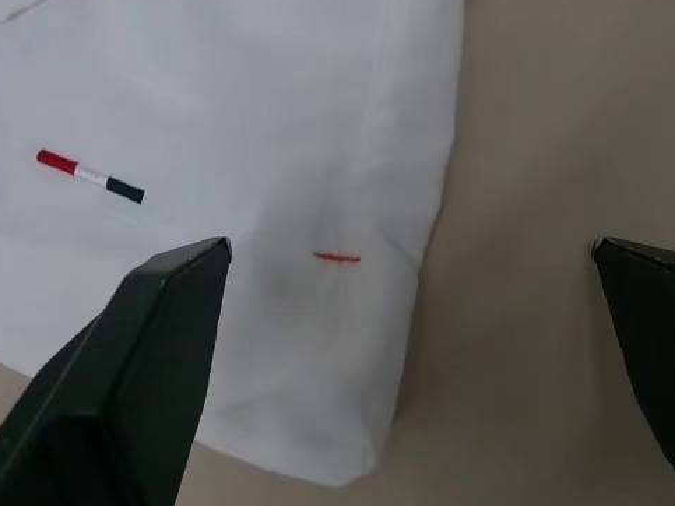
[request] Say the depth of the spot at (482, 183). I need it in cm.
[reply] 11.2 centimeters.
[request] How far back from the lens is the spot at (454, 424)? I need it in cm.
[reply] 11.1 centimeters.
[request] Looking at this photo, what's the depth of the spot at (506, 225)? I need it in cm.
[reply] 11.1 centimeters.
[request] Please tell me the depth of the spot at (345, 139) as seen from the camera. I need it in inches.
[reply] 4.6 inches.
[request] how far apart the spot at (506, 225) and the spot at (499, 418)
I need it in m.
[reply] 0.039 meters.
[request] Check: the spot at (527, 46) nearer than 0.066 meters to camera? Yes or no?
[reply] No.
